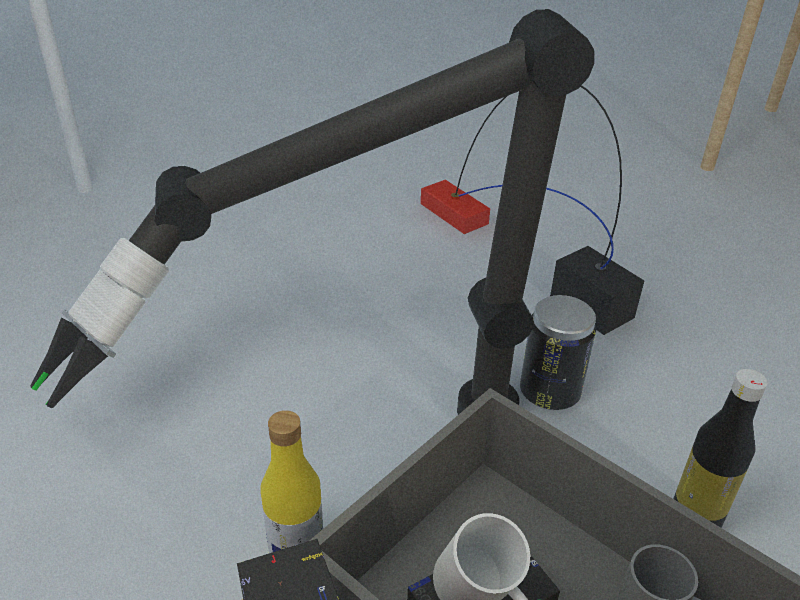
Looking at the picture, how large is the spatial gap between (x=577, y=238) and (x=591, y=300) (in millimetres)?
246

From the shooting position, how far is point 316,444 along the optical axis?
3.345 ft

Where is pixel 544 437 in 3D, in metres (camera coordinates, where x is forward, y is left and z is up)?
(0.893, -0.163, -0.155)

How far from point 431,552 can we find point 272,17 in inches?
72.29

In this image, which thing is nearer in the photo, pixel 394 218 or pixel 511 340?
pixel 511 340

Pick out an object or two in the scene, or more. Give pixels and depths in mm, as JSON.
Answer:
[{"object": "jar", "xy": [558, 352], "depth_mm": 1007}]

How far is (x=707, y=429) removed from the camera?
2.774ft

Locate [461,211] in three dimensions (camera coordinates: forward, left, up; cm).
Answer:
(140.7, -10.9, 15.7)

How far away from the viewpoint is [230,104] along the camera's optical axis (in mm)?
1826

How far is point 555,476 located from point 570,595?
5.08 inches

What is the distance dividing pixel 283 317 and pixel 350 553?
482 millimetres

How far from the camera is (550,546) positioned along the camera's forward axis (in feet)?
2.962

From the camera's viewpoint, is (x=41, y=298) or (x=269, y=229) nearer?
(x=41, y=298)

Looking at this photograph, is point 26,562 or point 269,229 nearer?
point 26,562

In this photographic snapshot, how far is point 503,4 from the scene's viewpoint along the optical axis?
2.440 meters

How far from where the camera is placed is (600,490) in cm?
86.8

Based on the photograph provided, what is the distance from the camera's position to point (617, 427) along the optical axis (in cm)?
105.4

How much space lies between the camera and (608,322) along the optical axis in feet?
3.899
